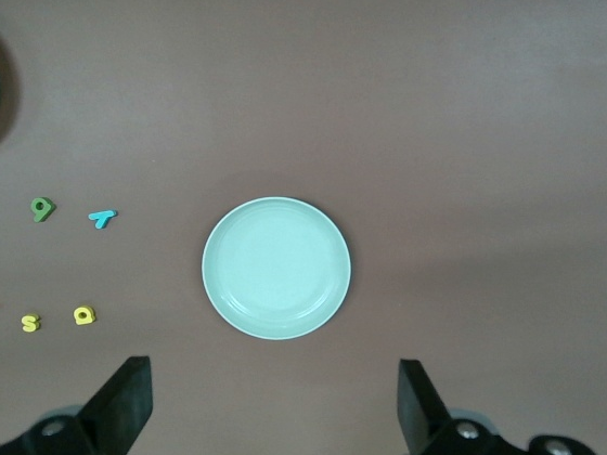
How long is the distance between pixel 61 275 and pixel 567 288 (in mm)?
719

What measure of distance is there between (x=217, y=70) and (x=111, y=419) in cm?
49.5

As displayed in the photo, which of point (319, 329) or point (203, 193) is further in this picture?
point (319, 329)

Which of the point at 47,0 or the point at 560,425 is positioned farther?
the point at 560,425

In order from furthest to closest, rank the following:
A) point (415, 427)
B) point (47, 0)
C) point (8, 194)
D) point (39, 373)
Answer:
point (39, 373), point (8, 194), point (47, 0), point (415, 427)

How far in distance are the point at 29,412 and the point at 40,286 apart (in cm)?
20.2

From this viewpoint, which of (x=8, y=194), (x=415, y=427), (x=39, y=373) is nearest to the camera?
(x=415, y=427)

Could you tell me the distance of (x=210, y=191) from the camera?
1.866 feet

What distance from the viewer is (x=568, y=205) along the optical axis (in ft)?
1.867

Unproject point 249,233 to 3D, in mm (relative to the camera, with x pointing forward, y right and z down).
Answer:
(572, -73, 8)

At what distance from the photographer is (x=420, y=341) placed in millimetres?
609

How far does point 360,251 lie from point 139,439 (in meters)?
0.442

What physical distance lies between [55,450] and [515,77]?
1.983 ft

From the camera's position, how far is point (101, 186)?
0.569m

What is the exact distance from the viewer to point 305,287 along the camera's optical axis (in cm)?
58.8

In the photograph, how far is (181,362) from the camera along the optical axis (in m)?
0.618

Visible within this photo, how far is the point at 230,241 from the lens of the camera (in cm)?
57.1

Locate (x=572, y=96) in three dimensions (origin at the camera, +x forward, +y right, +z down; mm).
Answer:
(541, 355, -172)

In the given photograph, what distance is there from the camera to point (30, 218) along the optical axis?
578 millimetres

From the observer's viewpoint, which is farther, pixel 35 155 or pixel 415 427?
pixel 35 155

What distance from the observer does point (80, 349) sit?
615 millimetres

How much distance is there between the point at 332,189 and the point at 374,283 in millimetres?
146

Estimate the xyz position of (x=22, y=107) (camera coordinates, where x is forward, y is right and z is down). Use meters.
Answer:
(0.549, -0.373, -0.159)
